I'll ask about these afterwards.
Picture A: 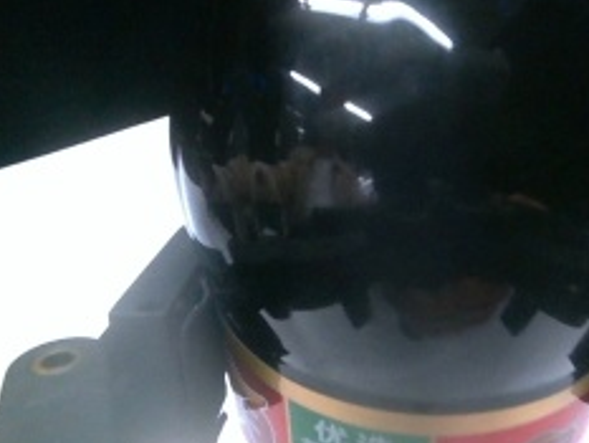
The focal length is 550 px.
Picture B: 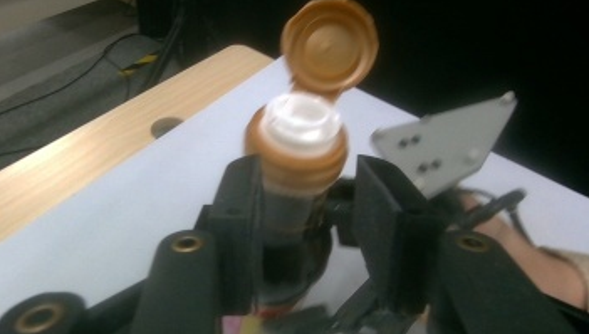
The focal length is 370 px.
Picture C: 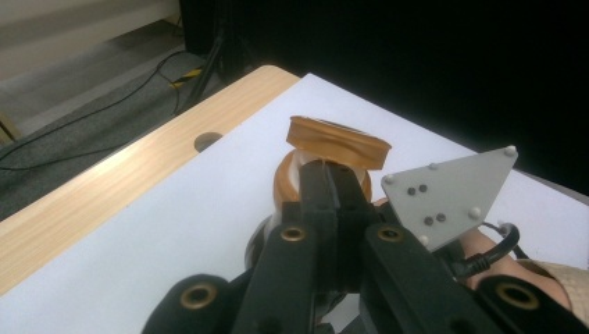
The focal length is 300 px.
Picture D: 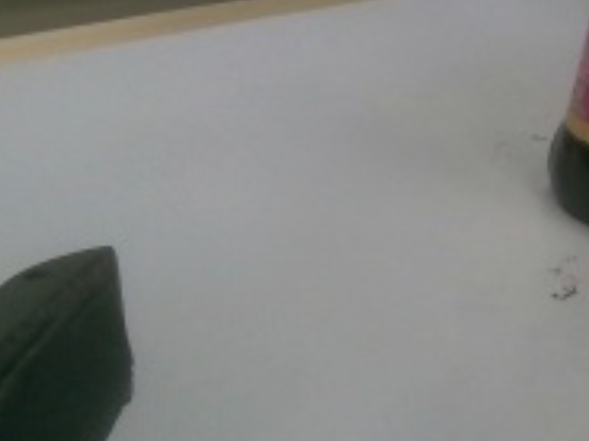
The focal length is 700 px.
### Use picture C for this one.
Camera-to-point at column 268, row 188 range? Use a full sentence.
Looking through the camera, the point at column 268, row 188 is about 0.404 metres away.

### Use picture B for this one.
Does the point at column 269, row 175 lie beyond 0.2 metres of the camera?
no

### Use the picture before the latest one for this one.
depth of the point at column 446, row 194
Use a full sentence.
The scene depth at the point at column 446, row 194 is 0.170 metres.

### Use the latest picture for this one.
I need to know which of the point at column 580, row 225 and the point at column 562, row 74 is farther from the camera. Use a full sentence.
Comparing the point at column 562, row 74 and the point at column 580, row 225, the more distant object is the point at column 562, row 74.

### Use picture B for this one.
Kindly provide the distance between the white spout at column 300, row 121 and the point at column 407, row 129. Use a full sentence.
The straight-line distance between the white spout at column 300, row 121 and the point at column 407, row 129 is 0.097 metres.

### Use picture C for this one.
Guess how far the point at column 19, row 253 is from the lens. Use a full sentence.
The point at column 19, row 253 lies at roughly 0.332 metres from the camera.

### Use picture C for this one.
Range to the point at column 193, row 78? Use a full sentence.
From where the picture was taken, the point at column 193, row 78 is about 1.685 metres away.

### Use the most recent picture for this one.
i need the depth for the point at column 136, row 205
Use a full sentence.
The estimated depth of the point at column 136, row 205 from the camera is 0.286 metres.

